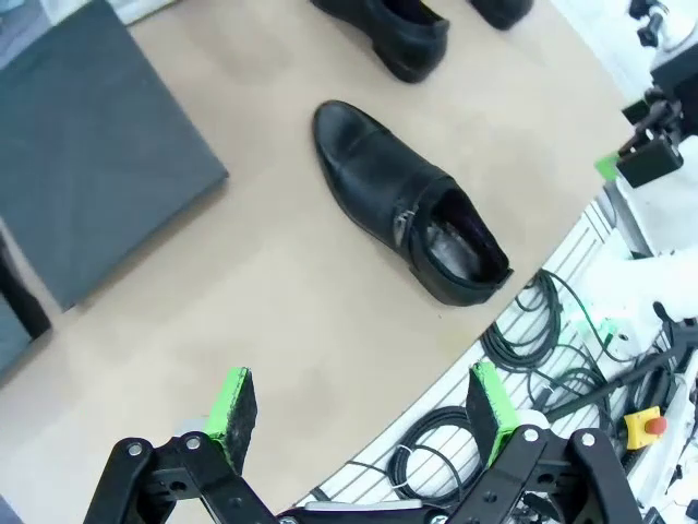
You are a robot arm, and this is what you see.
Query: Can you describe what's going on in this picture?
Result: A gripper with two black fingers tipped in bright green reaches over a tan surface where dark dress shoes are lying. A flat dark grey, box-like object sits to the left. On the right, beyond the edge of the surface, there are coiled black cables and other robotic equipment.
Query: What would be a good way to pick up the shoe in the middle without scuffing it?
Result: Grip it gently by the rim near the heel and lift it straight up, rather than squeezing or dragging the polished toe.
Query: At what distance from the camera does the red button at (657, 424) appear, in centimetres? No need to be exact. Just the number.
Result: 54
